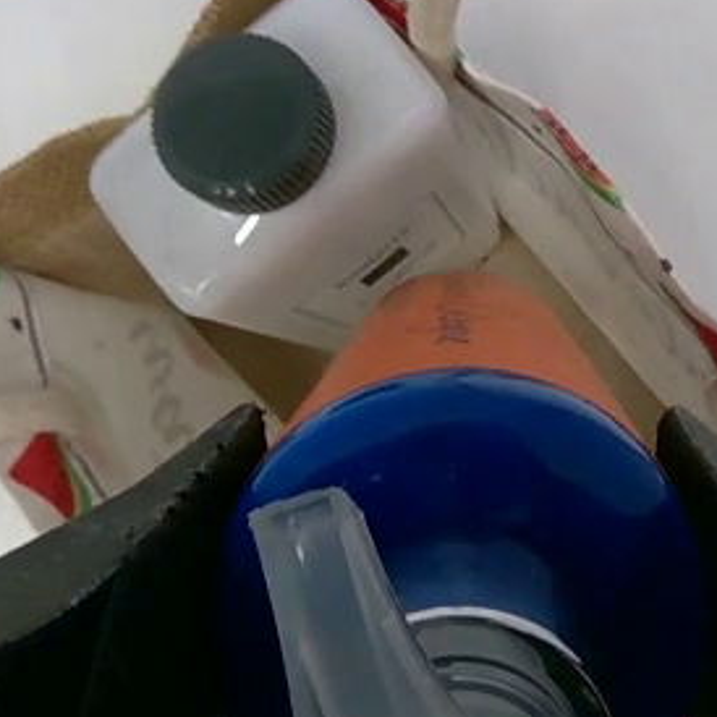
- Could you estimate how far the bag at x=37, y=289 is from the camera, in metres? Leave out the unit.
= 0.269
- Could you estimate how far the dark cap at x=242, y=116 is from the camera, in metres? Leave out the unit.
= 0.206
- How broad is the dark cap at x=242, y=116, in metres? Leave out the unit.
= 0.038
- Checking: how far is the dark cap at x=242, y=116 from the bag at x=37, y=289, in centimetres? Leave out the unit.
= 10.0
